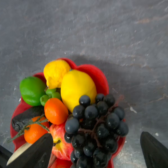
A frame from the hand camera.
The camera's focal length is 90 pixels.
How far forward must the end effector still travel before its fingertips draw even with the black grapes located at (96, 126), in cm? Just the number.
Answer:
2.6
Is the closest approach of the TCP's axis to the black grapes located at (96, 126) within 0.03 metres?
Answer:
Yes.
